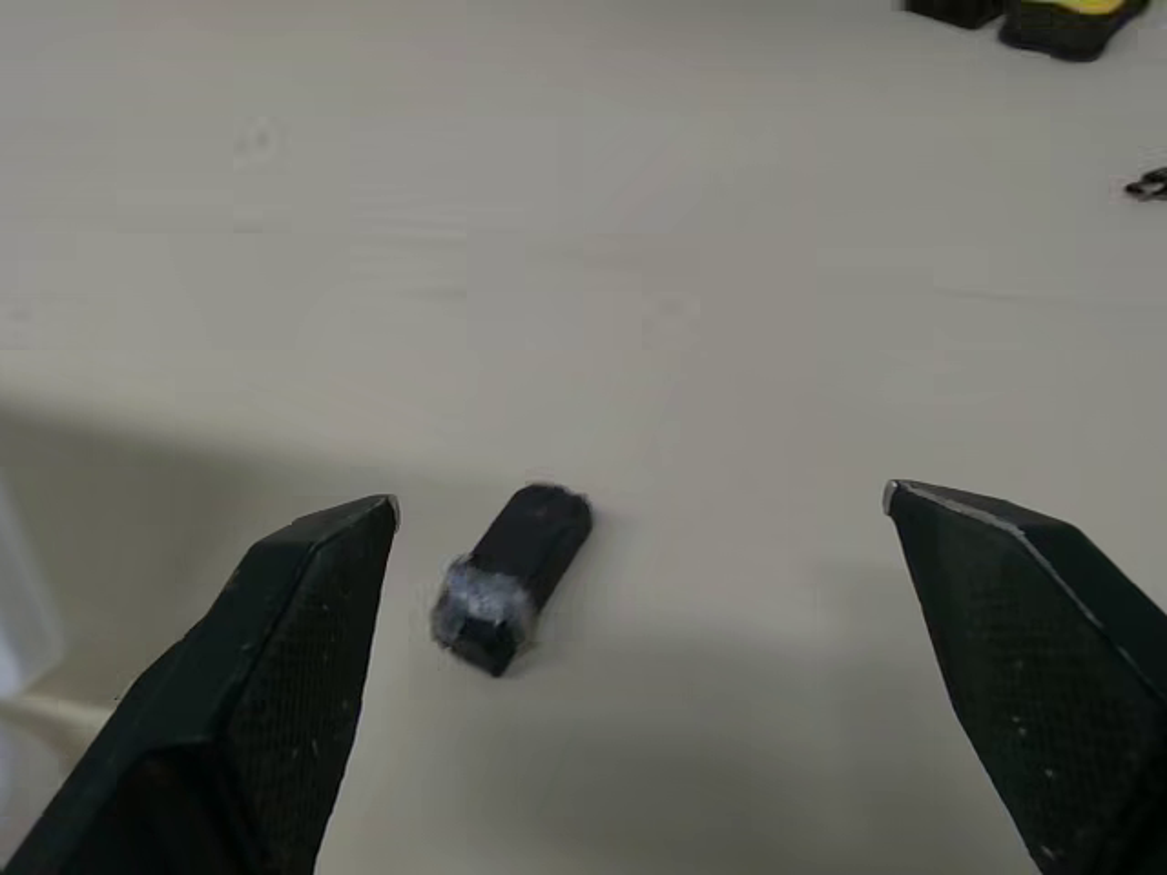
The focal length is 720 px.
Measure the small dark block seen at 513,575 for me, longest side. (Unit: centimetres) Format: JSON

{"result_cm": 4.2}

For a 4 cm opening, is the small dark block seen at 513,575 narrow enough? Format: JSON

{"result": true}

